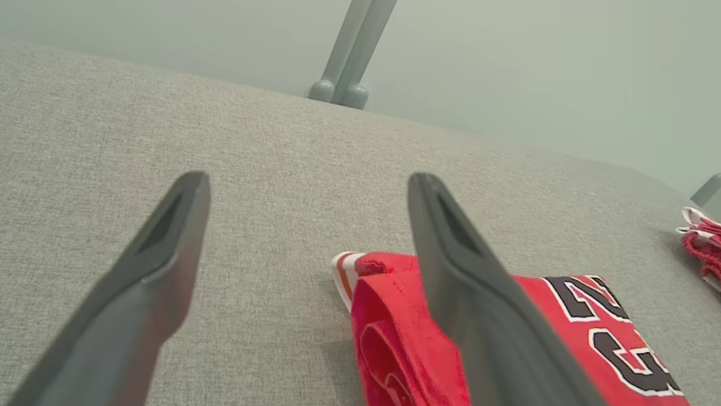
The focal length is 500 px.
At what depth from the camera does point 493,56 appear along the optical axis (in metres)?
0.775

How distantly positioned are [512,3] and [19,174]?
67.2 cm

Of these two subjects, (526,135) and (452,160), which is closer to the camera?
(452,160)

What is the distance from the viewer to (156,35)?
0.623 metres

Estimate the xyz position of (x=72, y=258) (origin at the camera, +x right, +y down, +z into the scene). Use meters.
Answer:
(-0.146, 0.029, 0.236)

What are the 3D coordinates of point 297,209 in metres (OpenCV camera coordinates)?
(-0.042, 0.004, 0.329)

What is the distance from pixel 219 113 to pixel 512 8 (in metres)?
0.519

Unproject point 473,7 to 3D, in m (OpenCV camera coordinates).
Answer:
(0.159, -0.278, 0.703)

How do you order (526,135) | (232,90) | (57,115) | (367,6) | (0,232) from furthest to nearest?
(526,135) > (367,6) > (232,90) > (57,115) > (0,232)

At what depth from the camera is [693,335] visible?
41.3cm

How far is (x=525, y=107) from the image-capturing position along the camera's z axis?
0.867 metres

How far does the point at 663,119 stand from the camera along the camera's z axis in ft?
3.183

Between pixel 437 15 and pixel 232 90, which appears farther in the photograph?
pixel 437 15

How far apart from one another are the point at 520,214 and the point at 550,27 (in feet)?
1.447

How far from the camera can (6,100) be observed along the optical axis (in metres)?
0.294

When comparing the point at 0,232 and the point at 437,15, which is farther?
the point at 437,15

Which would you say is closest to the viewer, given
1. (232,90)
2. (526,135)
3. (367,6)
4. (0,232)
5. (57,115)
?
(0,232)

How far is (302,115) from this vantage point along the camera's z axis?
429 mm

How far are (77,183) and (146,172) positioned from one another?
0.042 meters

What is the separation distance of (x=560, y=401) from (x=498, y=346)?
0.036 ft

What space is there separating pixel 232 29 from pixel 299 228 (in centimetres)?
43.9

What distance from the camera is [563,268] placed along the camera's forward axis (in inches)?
16.07

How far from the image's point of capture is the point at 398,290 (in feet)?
0.779
